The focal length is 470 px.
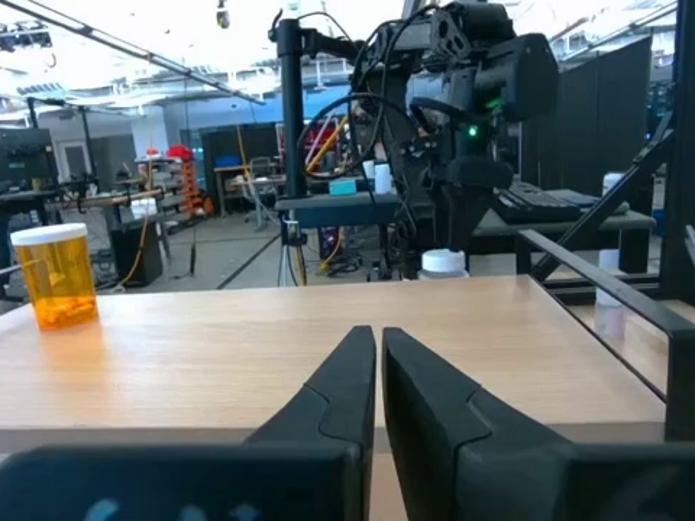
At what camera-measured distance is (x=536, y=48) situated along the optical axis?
0.47m

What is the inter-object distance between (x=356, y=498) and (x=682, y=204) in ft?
2.51

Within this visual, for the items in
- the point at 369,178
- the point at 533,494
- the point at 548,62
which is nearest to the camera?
the point at 533,494

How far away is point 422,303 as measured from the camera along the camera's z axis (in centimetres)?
30.6

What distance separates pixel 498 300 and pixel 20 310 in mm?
357

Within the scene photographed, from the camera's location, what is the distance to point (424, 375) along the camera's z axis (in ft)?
0.26

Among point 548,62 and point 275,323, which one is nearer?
point 275,323

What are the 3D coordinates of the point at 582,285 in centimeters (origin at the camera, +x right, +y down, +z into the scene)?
(35.4, 3.8, 71.1)

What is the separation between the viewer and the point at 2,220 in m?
3.34

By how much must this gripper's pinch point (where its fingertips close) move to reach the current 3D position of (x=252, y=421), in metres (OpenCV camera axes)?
(-0.044, 0.043, 0.072)

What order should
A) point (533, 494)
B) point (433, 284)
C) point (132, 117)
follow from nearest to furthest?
point (533, 494) < point (433, 284) < point (132, 117)

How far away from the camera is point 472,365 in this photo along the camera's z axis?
0.705 ft

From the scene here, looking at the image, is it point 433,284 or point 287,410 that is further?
point 433,284

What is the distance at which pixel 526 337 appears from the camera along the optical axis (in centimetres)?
24.0

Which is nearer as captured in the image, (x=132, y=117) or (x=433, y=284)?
(x=433, y=284)

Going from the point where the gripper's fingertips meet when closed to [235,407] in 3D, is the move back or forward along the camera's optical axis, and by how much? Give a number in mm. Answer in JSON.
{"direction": "forward", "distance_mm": 84}

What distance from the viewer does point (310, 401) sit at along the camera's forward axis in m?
0.07

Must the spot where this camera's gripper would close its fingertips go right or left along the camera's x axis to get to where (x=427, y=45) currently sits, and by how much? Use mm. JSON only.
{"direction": "right", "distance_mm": 94}

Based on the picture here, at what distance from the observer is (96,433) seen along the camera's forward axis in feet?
0.60

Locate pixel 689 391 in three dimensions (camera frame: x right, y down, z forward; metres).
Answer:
(0.114, 0.044, 0.157)

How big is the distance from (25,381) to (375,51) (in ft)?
2.11

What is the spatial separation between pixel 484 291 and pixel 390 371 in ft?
0.81

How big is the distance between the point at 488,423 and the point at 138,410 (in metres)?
0.18

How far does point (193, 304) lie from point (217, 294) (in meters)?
0.03

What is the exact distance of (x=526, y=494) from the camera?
41 mm

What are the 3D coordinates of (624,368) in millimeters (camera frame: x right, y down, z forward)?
(117, 46, 199)

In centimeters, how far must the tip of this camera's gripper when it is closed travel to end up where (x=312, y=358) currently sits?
13.2
